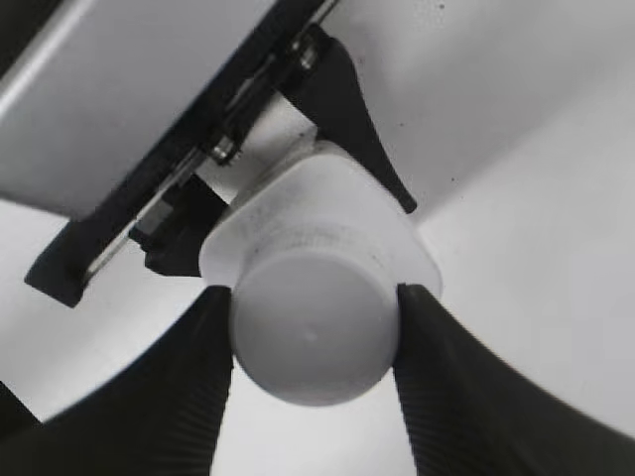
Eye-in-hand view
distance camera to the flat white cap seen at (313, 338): 10.4 centimetres.
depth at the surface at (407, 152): 21.9 centimetres.
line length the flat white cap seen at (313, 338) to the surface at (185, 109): 5.4 centimetres.
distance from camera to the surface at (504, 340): 23.6 centimetres.
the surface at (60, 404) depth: 27.2 centimetres.
